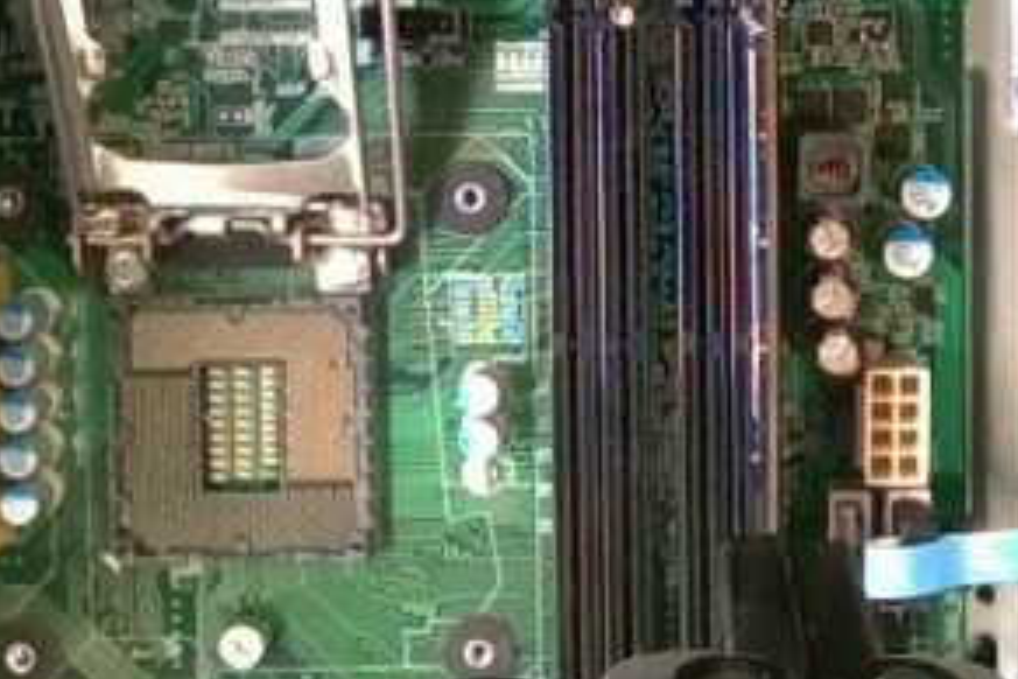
check: width of the empty processor socket near column 229, row 428 < 2 cm? Yes or no?
No

Depth of the green motherboard near column 453, row 309 from the viewer? Reply in plain English.
The estimated depth of the green motherboard near column 453, row 309 from the camera is 22.5 cm.

I want to know how far the empty processor socket near column 229, row 428 is from the camera. Reply in plain English.
The depth at the empty processor socket near column 229, row 428 is 22.4 cm.

